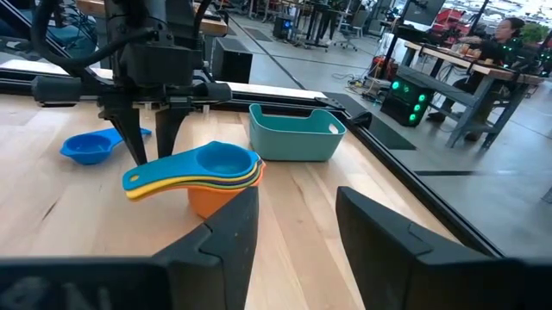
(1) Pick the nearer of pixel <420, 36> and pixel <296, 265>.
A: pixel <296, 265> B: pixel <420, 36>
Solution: A: pixel <296, 265>
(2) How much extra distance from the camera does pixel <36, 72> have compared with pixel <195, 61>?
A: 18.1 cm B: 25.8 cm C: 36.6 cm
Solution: B: 25.8 cm
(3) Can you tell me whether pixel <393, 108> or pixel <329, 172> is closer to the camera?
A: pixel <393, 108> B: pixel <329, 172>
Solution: B: pixel <329, 172>
